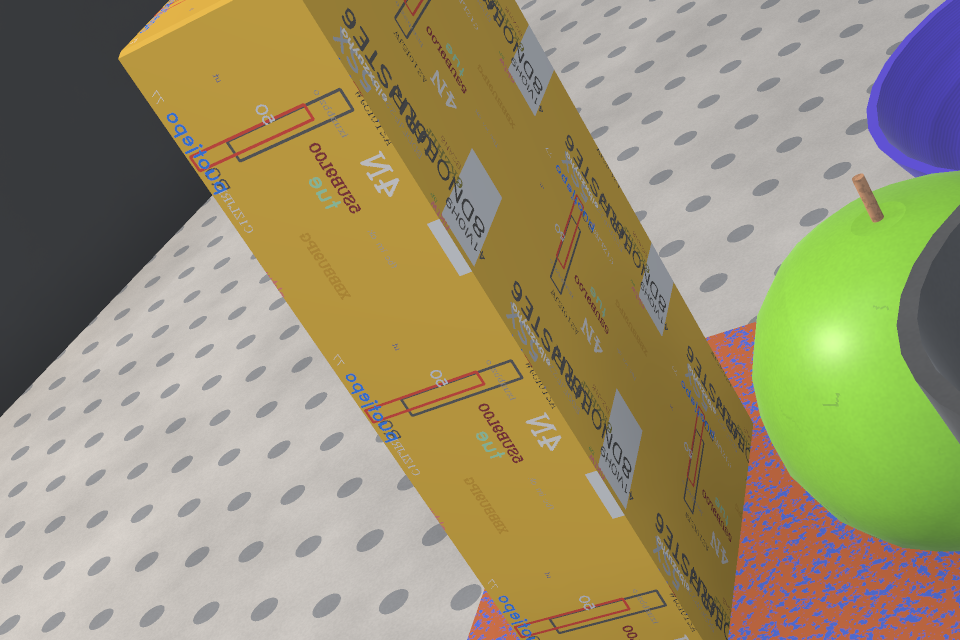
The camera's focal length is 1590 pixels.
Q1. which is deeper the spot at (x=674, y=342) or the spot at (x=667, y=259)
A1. My answer is the spot at (x=667, y=259).

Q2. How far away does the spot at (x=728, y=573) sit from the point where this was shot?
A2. I'd estimate 14.4 inches.

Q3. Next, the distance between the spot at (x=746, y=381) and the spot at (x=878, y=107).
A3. Approximately 3.4 inches.

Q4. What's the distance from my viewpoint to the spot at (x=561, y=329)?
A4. Around 12.9 inches.

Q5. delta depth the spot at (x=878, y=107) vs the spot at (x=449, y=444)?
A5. Approximately 4.8 inches.

